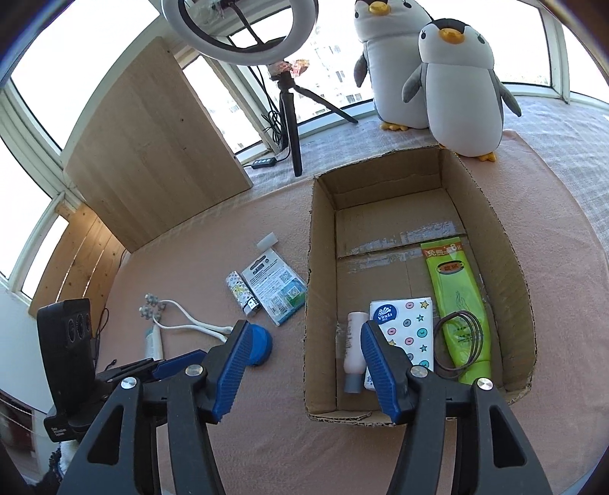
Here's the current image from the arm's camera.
Operator: I need the depth offset of the box at (415, 229) relative to the patterned tissue pack at (409, 324), please. Tell me briefly.
Robot: Around 3.0 inches deeper.
Operator: Which of these two is further from the camera: the small pale bottle at (352, 343), the surface at (308, 379)? Tell me briefly.
Robot: I'd go with the small pale bottle at (352, 343).
Operator: What's the 3D distance the surface at (343, 349) to the small pale bottle at (352, 343)? Tell me briefly.
Robot: Straight line: 1.0 inches.
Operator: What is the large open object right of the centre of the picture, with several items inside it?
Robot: It is an open cardboard box.
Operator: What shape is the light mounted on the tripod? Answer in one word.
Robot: Ring
Operator: How far off is the green tube at (457, 301) from whoever took this picture? Tell me briefly.
Robot: Roughly 6.8 inches from the viewpoint.
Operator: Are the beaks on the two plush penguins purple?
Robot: No, the penguins' beaks are orange-yellow.
